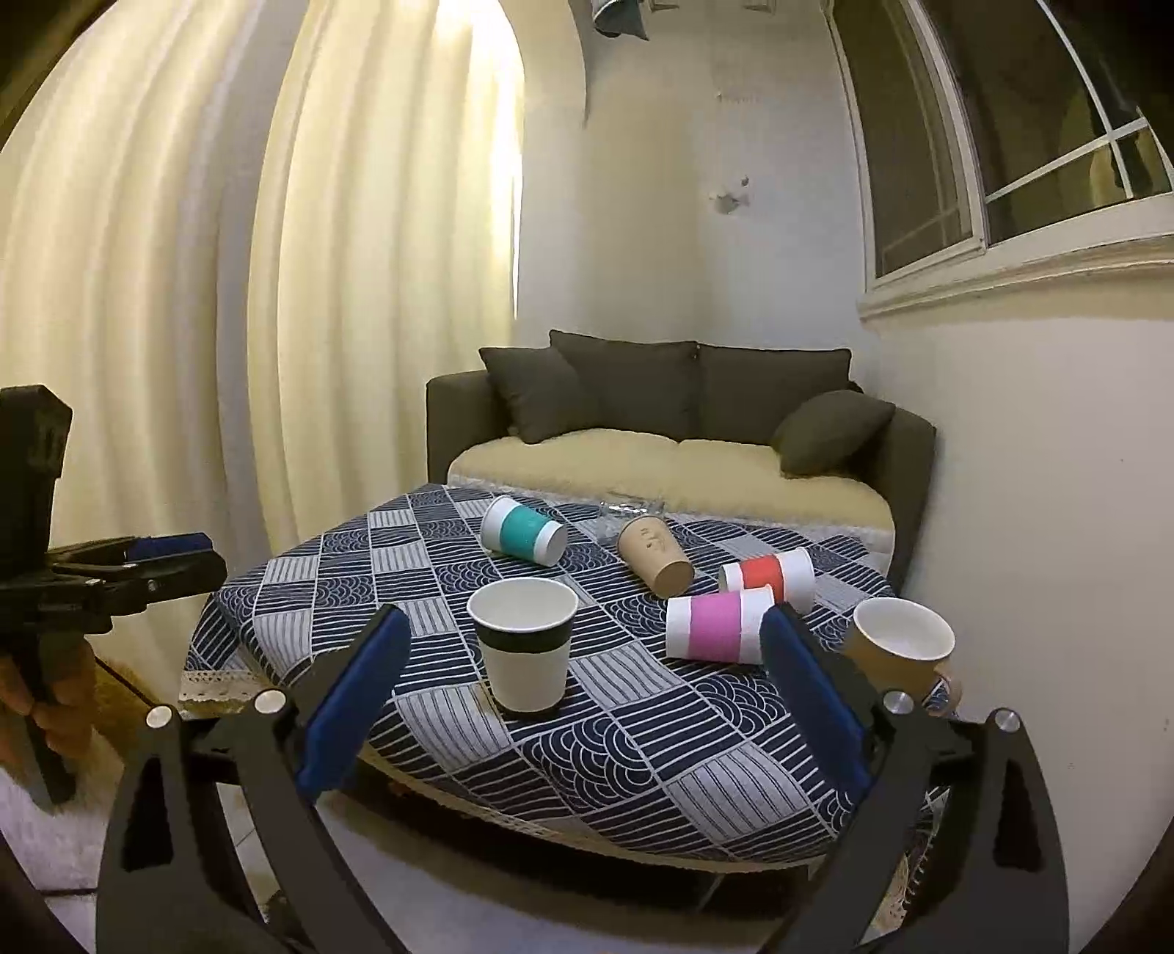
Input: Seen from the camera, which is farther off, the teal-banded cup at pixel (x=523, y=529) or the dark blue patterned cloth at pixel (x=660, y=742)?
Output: The teal-banded cup
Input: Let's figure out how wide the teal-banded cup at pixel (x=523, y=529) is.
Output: ~6.3 centimetres
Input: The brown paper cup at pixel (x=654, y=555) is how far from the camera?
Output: ~48.0 centimetres
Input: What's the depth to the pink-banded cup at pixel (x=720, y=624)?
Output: ~34.7 centimetres
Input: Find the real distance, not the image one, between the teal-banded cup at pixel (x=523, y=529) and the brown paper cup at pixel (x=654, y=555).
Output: ~16.1 centimetres
